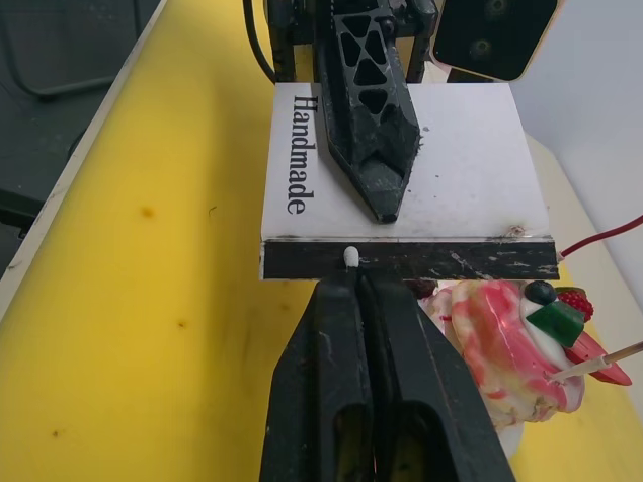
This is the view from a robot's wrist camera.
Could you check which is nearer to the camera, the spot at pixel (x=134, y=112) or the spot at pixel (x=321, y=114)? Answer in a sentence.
Comparing how far the spot at pixel (x=134, y=112) and the spot at pixel (x=321, y=114) are from the camera, the nearer is the spot at pixel (x=321, y=114).
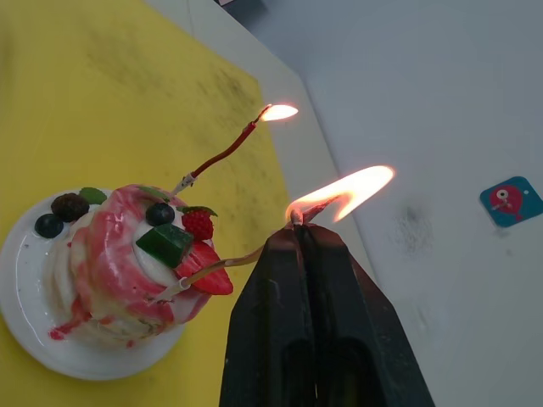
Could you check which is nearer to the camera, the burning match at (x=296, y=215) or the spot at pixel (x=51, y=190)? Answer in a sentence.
Comparing how far the burning match at (x=296, y=215) and the spot at pixel (x=51, y=190) are from the camera, the nearer is the burning match at (x=296, y=215).
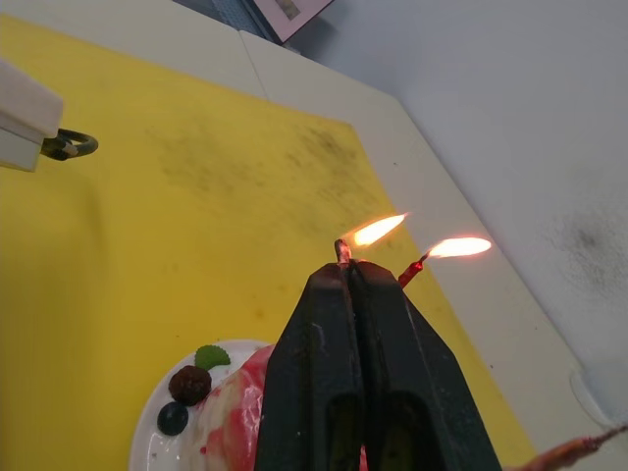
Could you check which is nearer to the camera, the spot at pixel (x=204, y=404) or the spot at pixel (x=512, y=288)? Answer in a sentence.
Comparing how far the spot at pixel (x=204, y=404) and the spot at pixel (x=512, y=288) are from the camera, the nearer is the spot at pixel (x=204, y=404).
